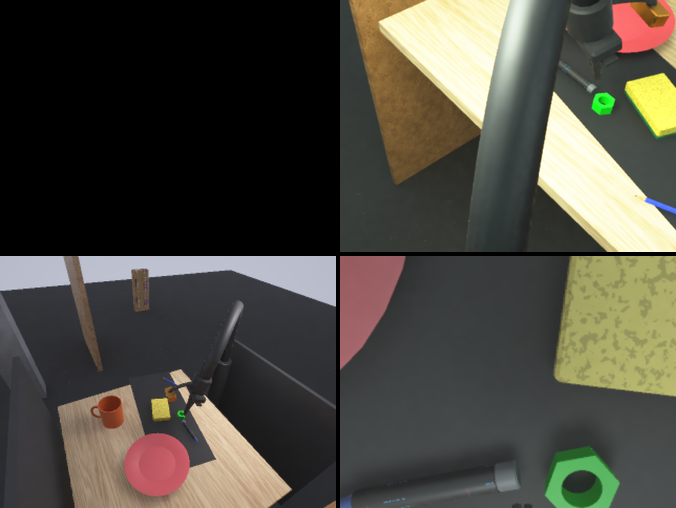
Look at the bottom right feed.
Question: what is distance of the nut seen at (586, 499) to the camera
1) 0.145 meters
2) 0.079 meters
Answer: 1

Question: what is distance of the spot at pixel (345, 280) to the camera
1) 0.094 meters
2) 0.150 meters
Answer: 2

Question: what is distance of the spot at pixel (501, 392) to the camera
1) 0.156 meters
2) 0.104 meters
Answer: 1

